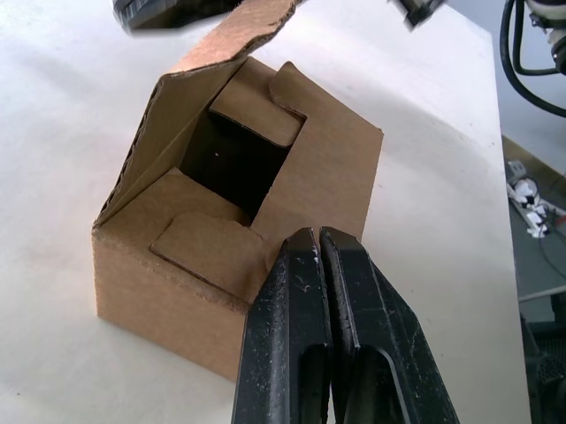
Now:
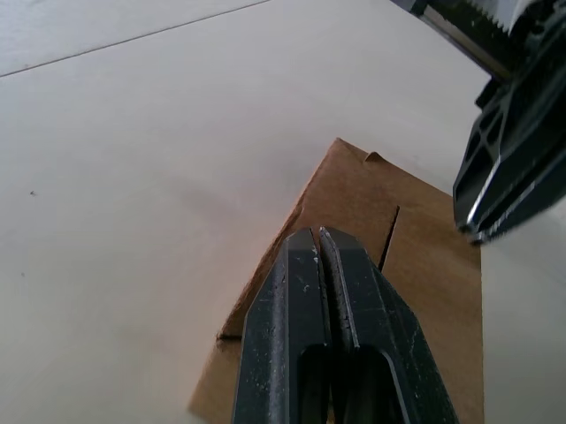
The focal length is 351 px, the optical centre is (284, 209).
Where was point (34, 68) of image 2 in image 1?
out of view
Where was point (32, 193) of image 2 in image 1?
out of view
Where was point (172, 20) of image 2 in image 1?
out of view
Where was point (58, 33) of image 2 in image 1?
out of view
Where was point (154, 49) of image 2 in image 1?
out of view
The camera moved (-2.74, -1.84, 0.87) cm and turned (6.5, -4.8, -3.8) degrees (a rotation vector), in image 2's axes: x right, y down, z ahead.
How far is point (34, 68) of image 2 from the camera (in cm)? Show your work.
Match in image 1: out of view, so can't triangulate
Estimated depth ≈ 18.7 cm
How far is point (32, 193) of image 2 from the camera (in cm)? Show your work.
Match in image 1: out of view, so can't triangulate
Estimated depth ≈ 14.2 cm
